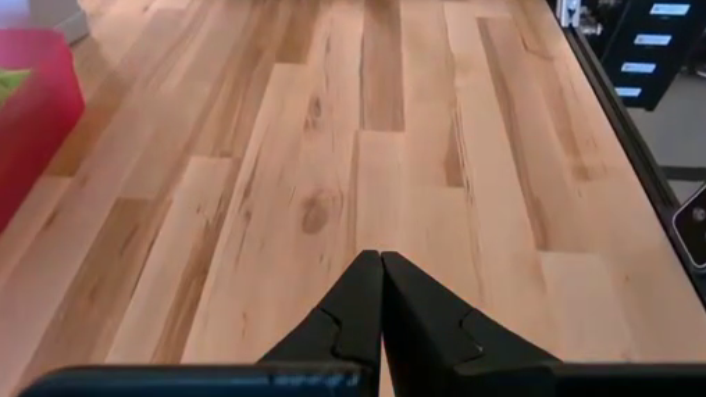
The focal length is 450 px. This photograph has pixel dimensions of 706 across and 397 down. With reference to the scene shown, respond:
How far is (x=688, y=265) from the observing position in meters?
0.297

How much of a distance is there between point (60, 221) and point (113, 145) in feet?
0.274

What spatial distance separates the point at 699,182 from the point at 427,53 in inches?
59.67

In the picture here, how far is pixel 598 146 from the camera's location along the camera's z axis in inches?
14.99

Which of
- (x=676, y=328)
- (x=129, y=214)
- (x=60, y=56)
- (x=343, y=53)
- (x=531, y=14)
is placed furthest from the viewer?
(x=531, y=14)

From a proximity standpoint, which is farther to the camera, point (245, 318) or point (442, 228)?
point (442, 228)

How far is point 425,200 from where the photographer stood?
33.9cm

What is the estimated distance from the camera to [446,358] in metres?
0.060

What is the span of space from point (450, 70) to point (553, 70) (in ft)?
0.345

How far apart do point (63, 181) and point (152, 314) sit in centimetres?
15.4

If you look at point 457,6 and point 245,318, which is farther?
point 457,6

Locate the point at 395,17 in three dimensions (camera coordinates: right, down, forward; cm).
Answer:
(5.0, -21.4, 53.1)

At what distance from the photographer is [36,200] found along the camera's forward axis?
1.098 ft

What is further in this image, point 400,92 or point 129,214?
point 400,92

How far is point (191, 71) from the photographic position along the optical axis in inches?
17.80

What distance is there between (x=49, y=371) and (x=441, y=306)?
268 mm

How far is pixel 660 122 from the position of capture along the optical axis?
1.736m

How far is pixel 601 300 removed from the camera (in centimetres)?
28.4

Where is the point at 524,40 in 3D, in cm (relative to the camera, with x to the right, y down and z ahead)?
(18.9, -17.4, 49.7)

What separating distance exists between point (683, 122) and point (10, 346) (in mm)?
2121

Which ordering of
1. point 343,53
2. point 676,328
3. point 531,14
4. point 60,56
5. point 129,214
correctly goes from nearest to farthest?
point 676,328, point 129,214, point 60,56, point 343,53, point 531,14

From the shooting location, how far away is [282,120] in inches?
15.76

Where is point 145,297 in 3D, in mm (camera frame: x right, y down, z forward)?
(-131, 63, 281)
